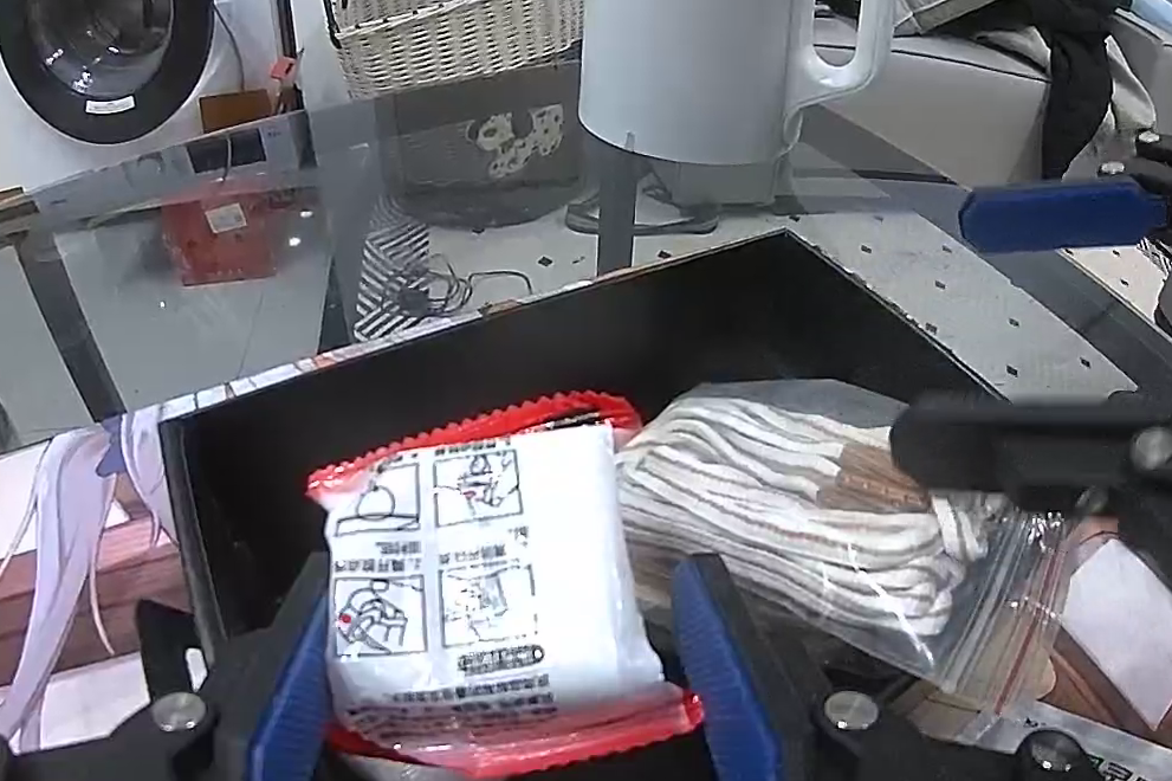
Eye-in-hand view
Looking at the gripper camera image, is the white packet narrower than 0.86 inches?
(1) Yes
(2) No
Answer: 2
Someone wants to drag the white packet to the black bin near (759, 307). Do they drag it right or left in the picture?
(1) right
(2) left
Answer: 1
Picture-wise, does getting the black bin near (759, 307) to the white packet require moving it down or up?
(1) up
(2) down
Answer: 2
